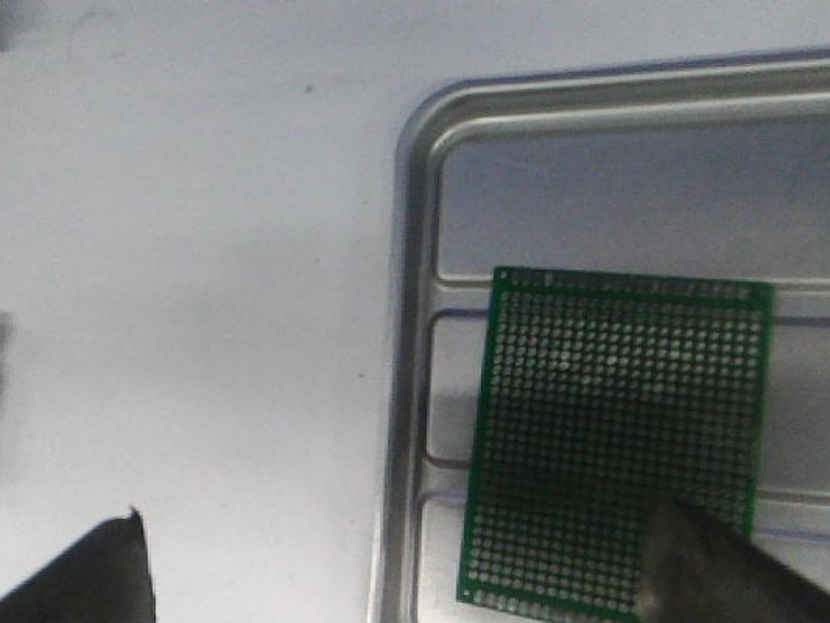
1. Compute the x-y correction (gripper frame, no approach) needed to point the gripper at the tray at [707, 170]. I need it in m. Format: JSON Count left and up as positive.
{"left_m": -0.069, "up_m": 0.049}
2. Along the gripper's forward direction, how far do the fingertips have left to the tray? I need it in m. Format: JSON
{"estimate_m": 0.077}
